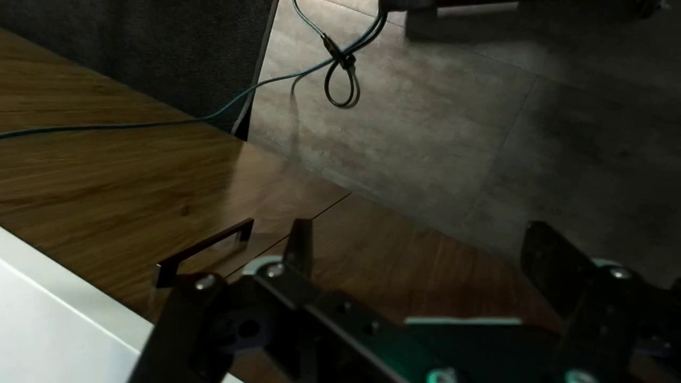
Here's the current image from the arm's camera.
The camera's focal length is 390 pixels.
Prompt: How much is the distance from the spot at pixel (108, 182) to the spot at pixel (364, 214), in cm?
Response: 57.5

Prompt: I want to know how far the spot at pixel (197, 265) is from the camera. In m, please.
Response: 0.594

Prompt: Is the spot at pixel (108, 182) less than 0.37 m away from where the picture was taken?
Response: No.

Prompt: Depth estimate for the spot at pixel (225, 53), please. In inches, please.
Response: 51.1

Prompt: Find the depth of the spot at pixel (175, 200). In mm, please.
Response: 745

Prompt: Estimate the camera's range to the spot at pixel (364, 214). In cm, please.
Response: 101.4

